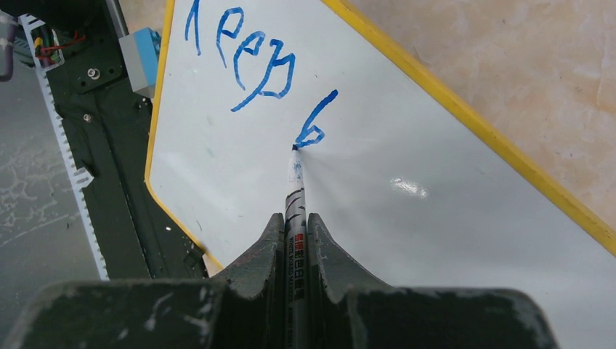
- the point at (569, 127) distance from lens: 31.2 cm.
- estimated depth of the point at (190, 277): 36.6 cm.
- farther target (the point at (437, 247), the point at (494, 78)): The point at (494, 78).
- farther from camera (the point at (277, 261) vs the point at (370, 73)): The point at (370, 73).
